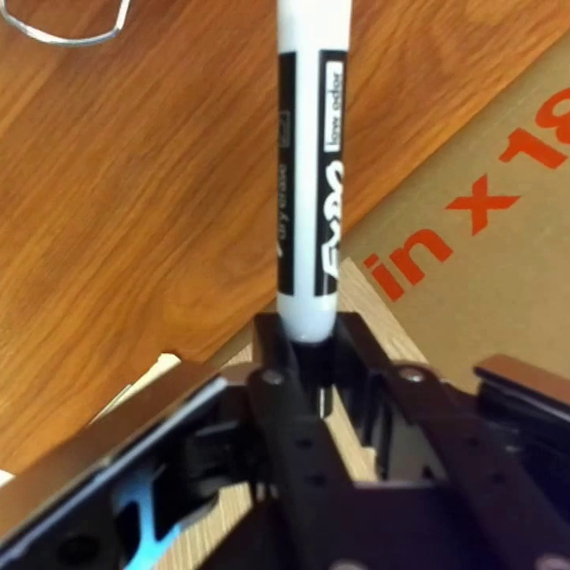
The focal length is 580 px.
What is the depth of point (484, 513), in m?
0.079
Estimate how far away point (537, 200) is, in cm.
22.5
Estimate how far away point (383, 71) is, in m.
0.233
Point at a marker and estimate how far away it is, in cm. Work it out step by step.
Position in the image: (312, 174)
Edge pixels: (278, 174), (343, 174)
Size in the image = 343 - 278 = 65 px
Physical size ~ 1.6 cm
Distance from the camera = focal length * physical size / size in the image = 580 * 1.6 / 65 = 14.3 cm
